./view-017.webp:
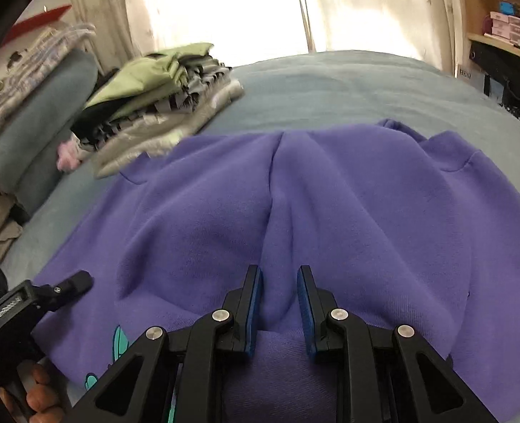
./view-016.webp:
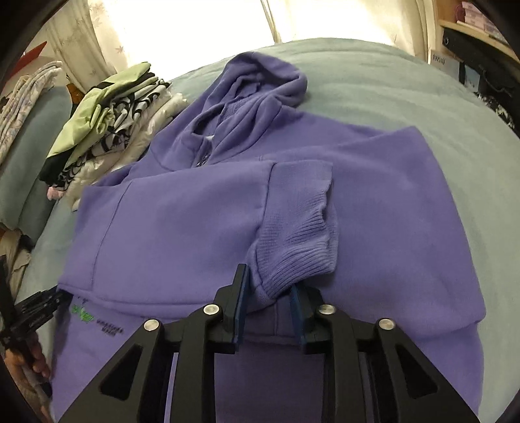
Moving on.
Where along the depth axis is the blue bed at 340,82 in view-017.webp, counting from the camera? 48.7 cm
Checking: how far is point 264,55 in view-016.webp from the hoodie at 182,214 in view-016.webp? 38.7 cm
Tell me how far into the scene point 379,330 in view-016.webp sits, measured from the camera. 6.1 cm
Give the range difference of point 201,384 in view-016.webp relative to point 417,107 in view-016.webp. -17.2 cm
